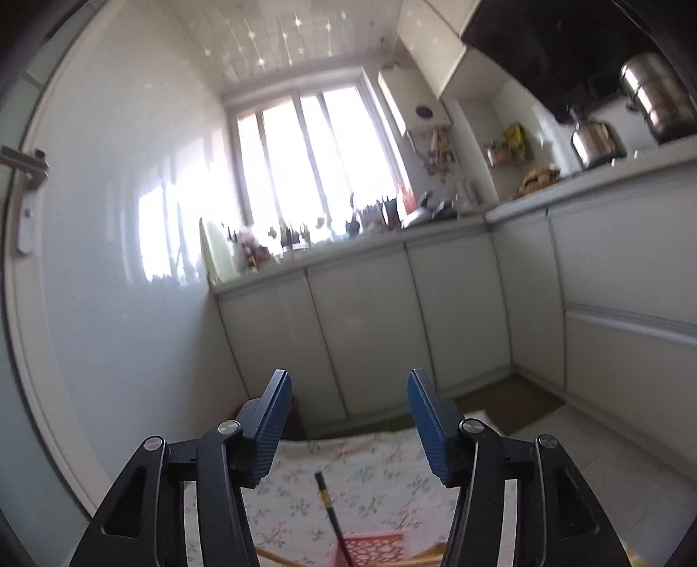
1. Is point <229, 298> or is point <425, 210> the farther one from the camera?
point <425, 210>
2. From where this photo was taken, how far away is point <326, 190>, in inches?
approximately 63.8 in
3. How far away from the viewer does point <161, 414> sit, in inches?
approximately 20.1 in
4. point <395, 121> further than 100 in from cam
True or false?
false
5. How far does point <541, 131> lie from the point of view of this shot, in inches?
approximately 37.0 in
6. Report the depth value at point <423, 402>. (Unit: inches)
approximately 3.6 in
